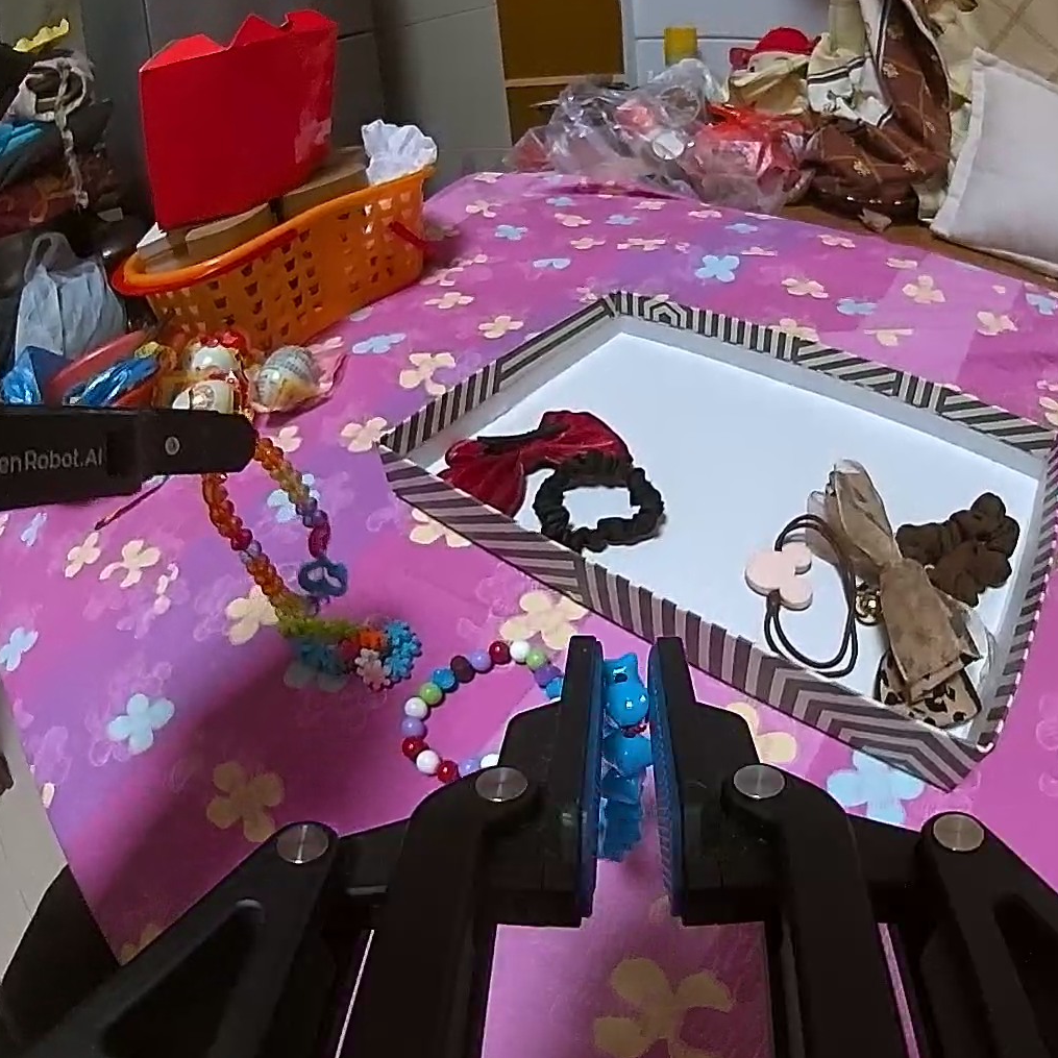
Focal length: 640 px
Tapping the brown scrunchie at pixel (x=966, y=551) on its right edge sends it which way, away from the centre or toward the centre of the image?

toward the centre

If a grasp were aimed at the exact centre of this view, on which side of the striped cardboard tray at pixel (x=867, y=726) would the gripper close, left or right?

left

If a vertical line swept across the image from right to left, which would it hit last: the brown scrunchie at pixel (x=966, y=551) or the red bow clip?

the red bow clip

